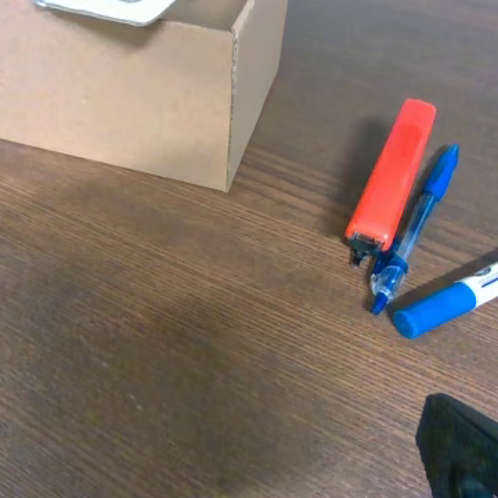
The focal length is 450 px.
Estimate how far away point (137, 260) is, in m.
0.244
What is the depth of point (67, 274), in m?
0.239
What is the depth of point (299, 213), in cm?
26.4
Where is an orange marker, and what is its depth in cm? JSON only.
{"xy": [371, 228], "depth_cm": 22.1}
